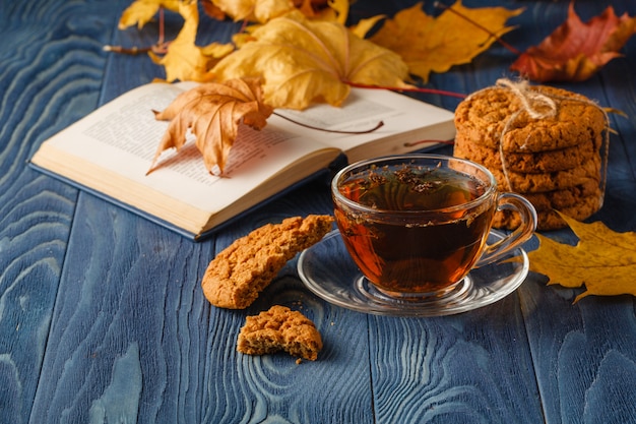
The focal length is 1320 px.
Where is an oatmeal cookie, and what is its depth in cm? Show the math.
Position in the image: (524, 127)
Endpoints: (455, 118), (605, 123)
Size in the image = √((605 - 455)² + (123 - 118)²) = 150 px
Physical size ≈ 9.2 cm
Depth = focal length · physical size / size in the image = 1320 · 9.2 / 150 = 81.0 cm
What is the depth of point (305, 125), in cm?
93.0
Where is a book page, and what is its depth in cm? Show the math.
Position in the image: (180, 169)
Endpoints: (50, 138), (334, 155)
Size in the image = √((334 - 50)² + (155 - 138)²) = 285 px
Physical size ≈ 19.4 cm
Depth = focal length · physical size / size in the image = 1320 · 19.4 / 285 = 89.9 cm
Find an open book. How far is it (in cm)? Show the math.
Position in the image: (251, 160)
Endpoints: (35, 166), (452, 129)
Size in the image = √((452 - 35)² + (166 - 129)²) = 419 px
Physical size ≈ 28.5 cm
Depth = focal length · physical size / size in the image = 1320 · 28.5 / 419 = 89.8 cm
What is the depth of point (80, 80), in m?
1.10
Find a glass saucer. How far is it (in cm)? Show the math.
Position in the image: (367, 299)
Endpoints: (302, 279), (517, 287)
Size in the image = √((517 - 302)² + (287 - 279)²) = 215 px
Physical size ≈ 12.3 cm
Depth = focal length · physical size / size in the image = 1320 · 12.3 / 215 = 75.5 cm
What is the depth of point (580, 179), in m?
0.82
